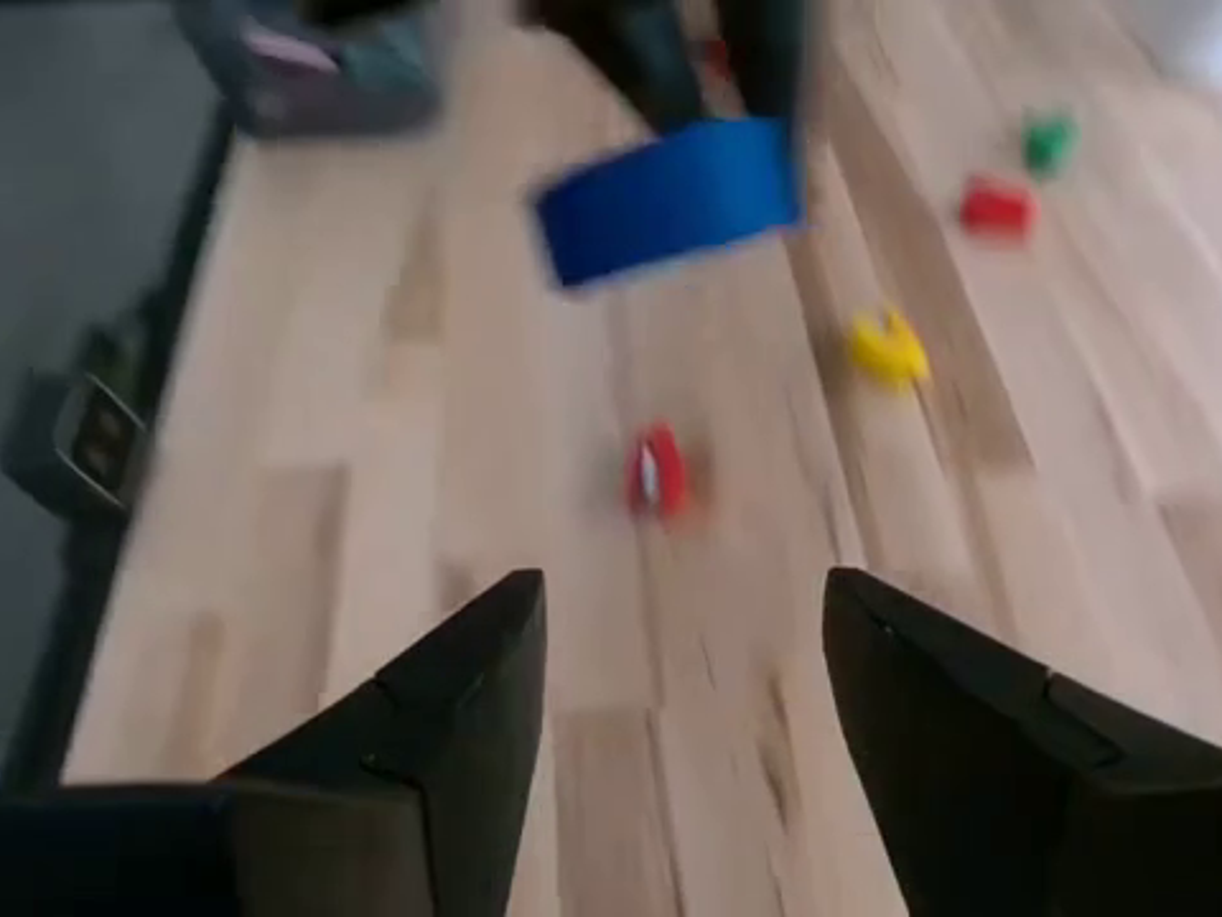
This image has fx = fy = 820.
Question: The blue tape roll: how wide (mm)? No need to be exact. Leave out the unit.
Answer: 23

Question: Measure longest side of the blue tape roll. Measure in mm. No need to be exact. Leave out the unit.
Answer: 56

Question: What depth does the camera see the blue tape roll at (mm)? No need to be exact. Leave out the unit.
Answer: 172

